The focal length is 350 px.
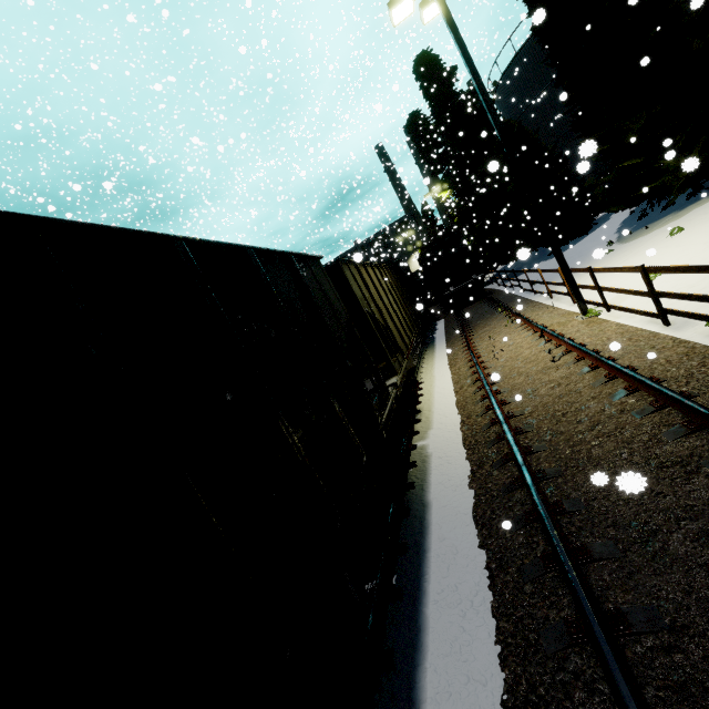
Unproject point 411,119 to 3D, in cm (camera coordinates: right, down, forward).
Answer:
(500, -2064, 3108)

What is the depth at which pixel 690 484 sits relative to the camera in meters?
3.55

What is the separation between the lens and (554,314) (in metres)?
12.0

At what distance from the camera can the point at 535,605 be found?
323 cm

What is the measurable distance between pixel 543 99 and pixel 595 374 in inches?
1005

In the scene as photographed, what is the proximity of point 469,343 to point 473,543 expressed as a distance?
934 centimetres

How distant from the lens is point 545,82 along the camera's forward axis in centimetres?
2284

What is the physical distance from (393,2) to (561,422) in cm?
1118

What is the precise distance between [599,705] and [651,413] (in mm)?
3745

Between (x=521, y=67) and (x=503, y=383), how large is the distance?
86.3 ft

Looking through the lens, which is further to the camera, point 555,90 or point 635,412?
point 555,90

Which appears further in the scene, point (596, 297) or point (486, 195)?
point (486, 195)

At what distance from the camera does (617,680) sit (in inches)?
89.4

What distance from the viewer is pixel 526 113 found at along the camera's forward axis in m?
25.2

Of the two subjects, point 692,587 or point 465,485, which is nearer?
point 692,587

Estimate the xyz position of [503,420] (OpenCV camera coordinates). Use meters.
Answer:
(2.62, 1.16, 6.24)

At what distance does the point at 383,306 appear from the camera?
1027cm

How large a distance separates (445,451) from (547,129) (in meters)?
27.1

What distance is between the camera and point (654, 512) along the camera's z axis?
3.47 metres

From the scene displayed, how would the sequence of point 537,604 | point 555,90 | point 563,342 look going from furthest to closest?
1. point 555,90
2. point 563,342
3. point 537,604

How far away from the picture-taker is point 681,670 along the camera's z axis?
2330 millimetres

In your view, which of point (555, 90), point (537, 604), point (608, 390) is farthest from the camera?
point (555, 90)

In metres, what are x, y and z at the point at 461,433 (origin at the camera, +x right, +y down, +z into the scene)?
(2.20, 1.63, 7.30)
